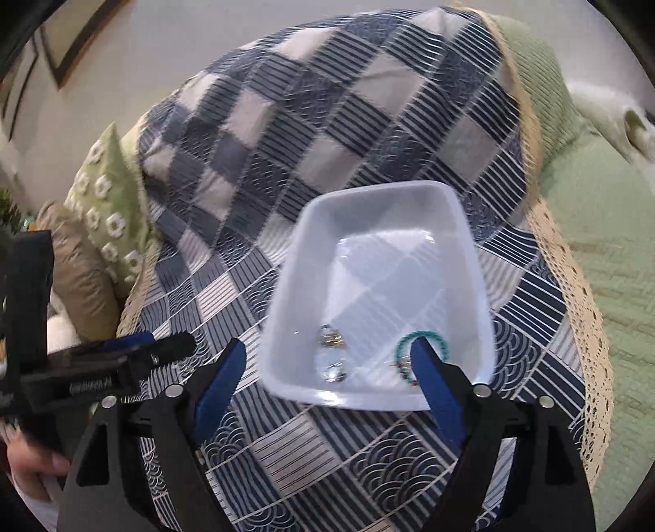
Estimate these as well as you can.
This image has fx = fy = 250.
(1) Are the camera and point (317,222) separated by more than 70cm?
Solution: No
(2) I want to know how far the white plastic tray at (463,246) is from the camera. Give it in centimetres. Number only.
Solution: 23.1
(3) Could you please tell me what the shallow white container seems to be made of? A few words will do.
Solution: Translucent white plastic
(4) Is it the case that the blue-and-white checked quilt at (287,135) lies farther from the camera than point (483,314)?
Solution: Yes
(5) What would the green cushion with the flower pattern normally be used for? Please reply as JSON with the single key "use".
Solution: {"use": "resting against for comfort or decorating a seat"}
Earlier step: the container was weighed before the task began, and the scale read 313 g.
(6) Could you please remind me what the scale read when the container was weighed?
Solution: 313 g
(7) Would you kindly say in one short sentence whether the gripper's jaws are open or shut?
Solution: The gripper's jaws are open.
